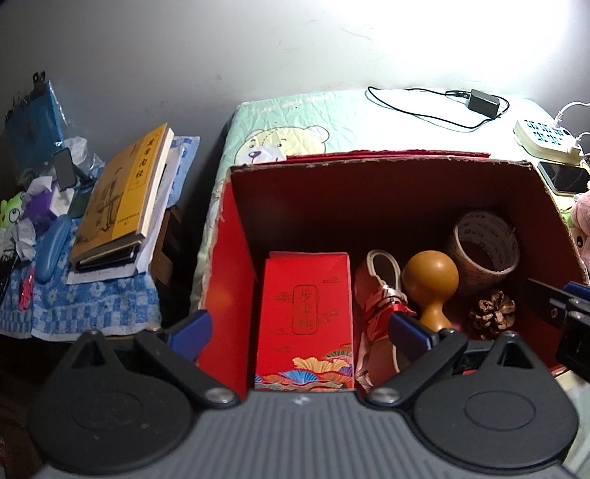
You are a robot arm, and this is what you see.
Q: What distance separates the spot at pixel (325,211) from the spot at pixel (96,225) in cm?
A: 36.5 centimeters
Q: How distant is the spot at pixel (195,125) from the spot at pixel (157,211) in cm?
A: 28.7 centimeters
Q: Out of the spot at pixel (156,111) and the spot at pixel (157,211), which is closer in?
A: The spot at pixel (157,211)
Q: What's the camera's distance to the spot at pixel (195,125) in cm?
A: 58.6 centimeters
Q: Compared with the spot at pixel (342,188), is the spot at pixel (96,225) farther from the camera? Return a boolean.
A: True
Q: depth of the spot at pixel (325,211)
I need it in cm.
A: 26.6 centimeters
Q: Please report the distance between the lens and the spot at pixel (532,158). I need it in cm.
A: 36.7 centimeters
